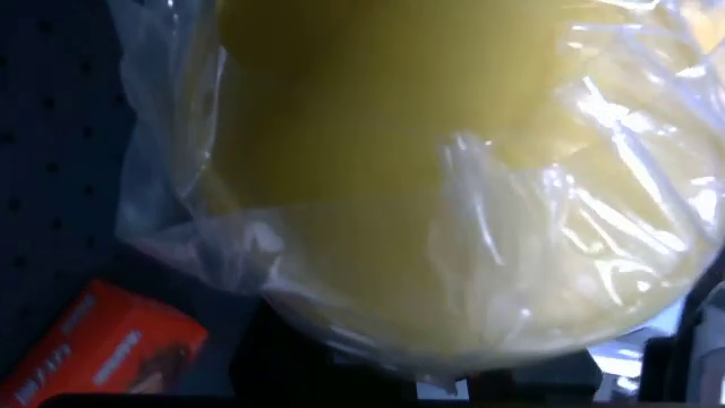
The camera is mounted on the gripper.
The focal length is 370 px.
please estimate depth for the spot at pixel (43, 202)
19.5 centimetres.
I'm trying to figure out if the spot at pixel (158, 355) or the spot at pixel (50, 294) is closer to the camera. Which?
The spot at pixel (50, 294).
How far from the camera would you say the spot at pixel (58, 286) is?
22.0 centimetres.
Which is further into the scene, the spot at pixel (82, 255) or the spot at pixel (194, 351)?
The spot at pixel (194, 351).
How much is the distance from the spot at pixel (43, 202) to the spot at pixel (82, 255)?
4.4 centimetres.
